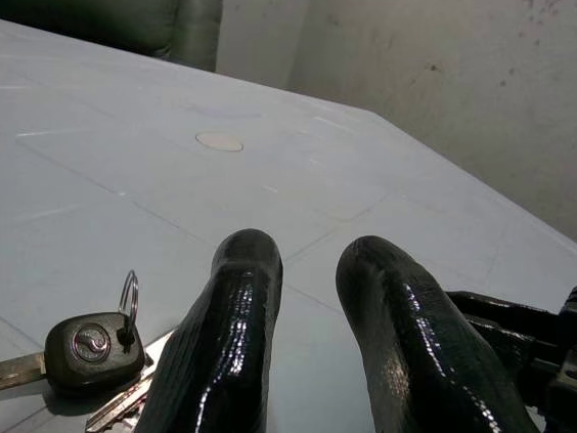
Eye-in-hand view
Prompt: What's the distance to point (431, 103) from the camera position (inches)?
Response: 36.1 inches

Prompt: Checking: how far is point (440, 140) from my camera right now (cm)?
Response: 88.9 centimeters

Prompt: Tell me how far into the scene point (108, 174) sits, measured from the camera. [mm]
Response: 298 millimeters

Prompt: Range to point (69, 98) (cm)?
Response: 41.6 centimeters

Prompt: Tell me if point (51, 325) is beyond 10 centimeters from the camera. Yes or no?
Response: Yes

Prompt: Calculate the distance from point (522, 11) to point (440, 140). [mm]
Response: 279 millimeters

